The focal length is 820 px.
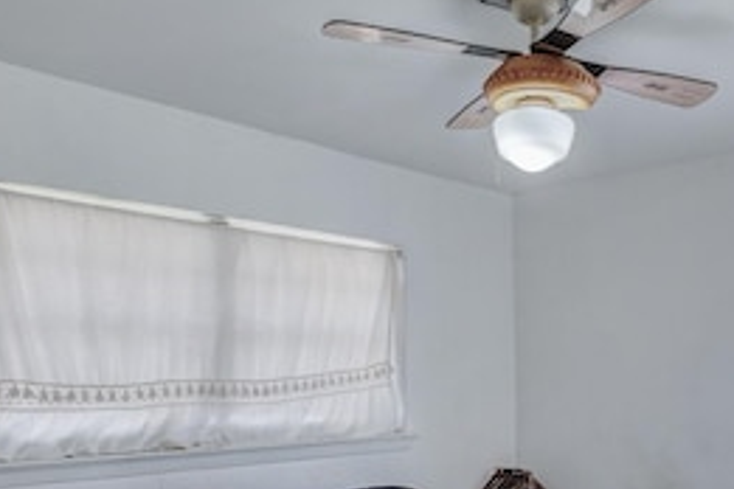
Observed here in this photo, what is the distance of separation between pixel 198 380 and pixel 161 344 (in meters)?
0.21

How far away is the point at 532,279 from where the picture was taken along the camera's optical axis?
460cm

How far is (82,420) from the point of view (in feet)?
10.2

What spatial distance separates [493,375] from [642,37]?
240 cm

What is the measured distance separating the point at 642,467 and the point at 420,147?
1.94 m

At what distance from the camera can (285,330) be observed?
3709 millimetres

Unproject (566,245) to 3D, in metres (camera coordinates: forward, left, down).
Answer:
(4.44, -1.12, 0.01)

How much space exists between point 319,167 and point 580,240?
1471 millimetres

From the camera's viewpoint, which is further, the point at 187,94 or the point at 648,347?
the point at 648,347

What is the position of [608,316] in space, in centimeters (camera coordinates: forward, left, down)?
(417, -129, 38)

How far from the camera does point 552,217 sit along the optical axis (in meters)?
4.54

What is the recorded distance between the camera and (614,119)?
3.38 metres

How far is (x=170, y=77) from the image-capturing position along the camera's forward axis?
3.19 metres

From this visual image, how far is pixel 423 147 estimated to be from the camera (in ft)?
12.7

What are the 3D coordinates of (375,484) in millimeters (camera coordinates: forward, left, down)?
(3859, -50, 1161)

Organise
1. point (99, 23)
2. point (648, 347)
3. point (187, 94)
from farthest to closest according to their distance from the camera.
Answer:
point (648, 347) → point (187, 94) → point (99, 23)

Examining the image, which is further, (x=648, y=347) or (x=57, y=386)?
(x=648, y=347)

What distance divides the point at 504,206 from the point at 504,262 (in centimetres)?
33

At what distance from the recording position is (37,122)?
10.4 feet

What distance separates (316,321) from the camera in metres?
3.81

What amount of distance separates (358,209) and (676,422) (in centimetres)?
188

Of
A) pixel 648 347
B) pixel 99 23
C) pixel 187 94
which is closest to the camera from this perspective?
pixel 99 23

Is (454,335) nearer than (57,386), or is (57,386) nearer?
(57,386)
